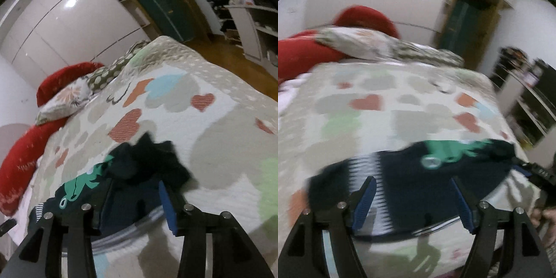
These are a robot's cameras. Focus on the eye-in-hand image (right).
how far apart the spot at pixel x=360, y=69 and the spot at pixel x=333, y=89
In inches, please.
approximately 6.8 inches
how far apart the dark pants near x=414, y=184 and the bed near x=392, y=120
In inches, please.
approximately 6.6 inches
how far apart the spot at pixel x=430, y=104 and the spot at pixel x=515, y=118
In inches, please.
approximately 60.9 inches
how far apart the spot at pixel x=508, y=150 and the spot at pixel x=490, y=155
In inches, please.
approximately 2.5 inches
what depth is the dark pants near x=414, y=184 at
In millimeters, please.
approximately 205 millimeters
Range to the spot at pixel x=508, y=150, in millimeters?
approximately 286 millimeters
